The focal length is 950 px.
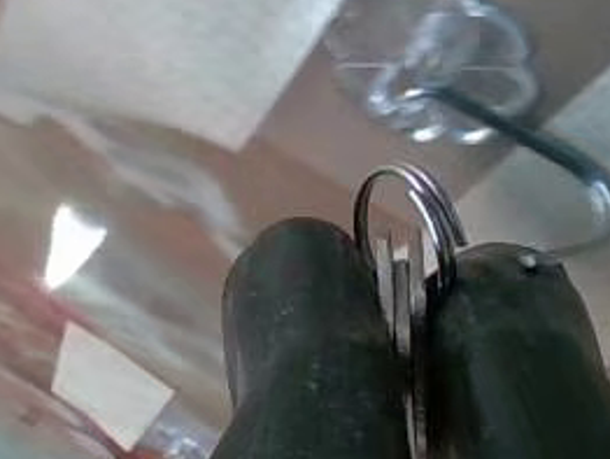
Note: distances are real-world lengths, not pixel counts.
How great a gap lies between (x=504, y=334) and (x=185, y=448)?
0.221 m

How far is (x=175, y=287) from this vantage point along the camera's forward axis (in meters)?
0.192

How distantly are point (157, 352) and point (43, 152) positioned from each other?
7.5 centimetres

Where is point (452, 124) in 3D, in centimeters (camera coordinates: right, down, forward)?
(1.7, -1.2, 10.7)

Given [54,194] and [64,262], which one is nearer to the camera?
[54,194]

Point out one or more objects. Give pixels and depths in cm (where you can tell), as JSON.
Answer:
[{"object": "hook", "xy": [515, 136], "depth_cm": 10.2}, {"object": "key ring", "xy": [410, 210]}]

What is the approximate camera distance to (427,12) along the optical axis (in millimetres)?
96

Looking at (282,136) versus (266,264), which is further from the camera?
(282,136)

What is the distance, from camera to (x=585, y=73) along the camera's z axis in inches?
3.59

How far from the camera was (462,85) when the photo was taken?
0.101 meters

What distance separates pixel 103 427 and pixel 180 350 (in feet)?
0.397

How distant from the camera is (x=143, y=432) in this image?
0.305 meters

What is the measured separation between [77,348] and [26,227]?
6.5 cm

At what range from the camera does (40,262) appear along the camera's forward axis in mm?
223

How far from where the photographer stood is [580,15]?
0.086m

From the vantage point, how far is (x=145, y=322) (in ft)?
0.722

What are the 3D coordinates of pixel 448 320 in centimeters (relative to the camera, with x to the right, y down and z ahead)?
(1.5, 0.9, 9.3)

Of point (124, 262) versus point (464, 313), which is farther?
point (124, 262)
